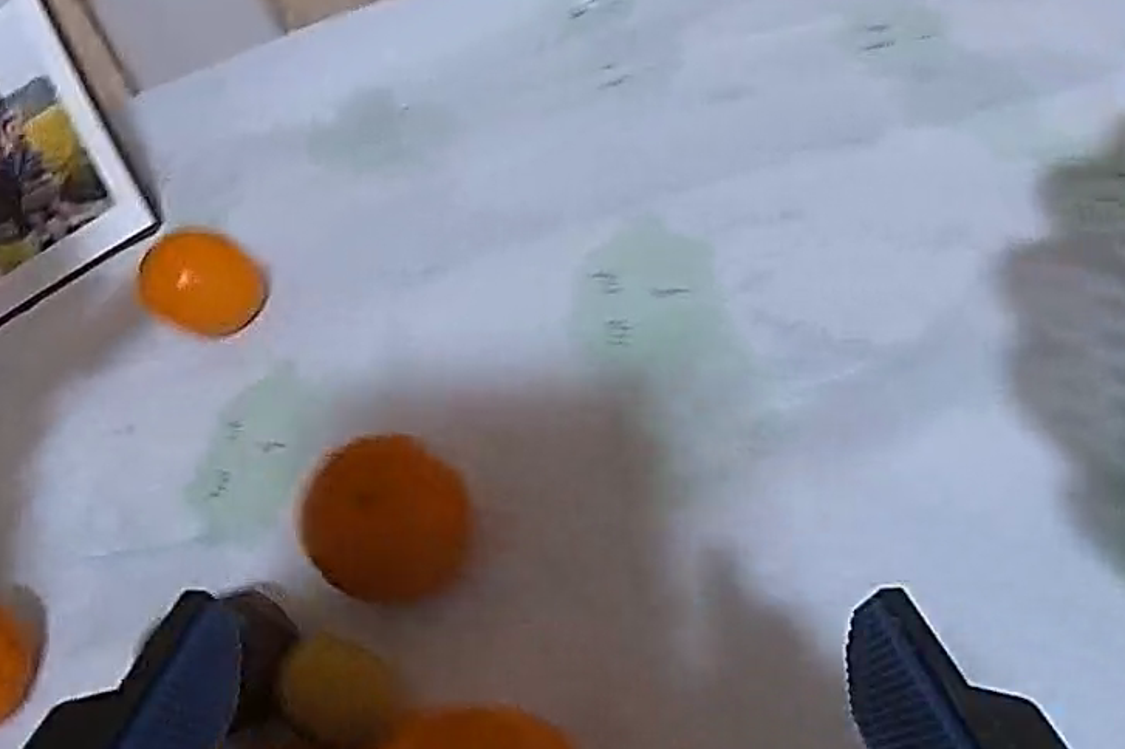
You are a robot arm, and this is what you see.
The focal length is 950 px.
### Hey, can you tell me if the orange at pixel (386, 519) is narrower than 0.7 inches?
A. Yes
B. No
B

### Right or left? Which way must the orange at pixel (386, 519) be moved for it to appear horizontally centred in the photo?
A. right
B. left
A

